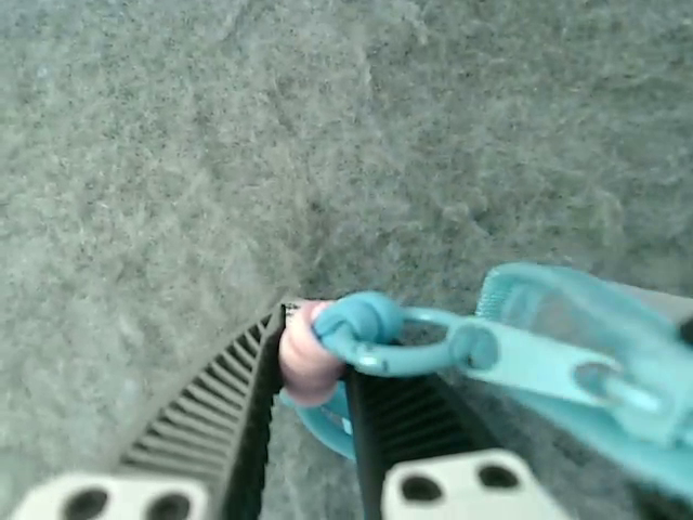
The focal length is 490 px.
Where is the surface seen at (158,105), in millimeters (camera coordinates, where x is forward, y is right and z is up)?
(169, -64, 54)

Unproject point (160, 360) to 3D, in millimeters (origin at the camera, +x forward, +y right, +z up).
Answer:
(151, -57, -30)

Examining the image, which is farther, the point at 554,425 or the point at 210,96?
the point at 210,96

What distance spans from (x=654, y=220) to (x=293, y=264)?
11.3cm

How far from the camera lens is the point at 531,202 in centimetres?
15.5

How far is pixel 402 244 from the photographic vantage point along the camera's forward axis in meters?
0.15

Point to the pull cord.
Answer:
[364,323]

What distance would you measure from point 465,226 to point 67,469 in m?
0.14

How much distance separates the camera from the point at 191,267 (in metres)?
0.16

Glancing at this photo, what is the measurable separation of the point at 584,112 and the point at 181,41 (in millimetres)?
140

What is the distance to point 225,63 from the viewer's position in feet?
0.56

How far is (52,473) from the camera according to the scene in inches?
5.74

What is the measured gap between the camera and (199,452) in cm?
8.0

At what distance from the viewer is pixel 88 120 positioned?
17.0cm

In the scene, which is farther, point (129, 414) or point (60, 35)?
point (60, 35)

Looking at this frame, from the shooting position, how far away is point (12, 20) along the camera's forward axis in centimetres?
18.0

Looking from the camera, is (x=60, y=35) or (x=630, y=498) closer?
(x=630, y=498)

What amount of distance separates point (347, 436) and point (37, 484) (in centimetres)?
9.5
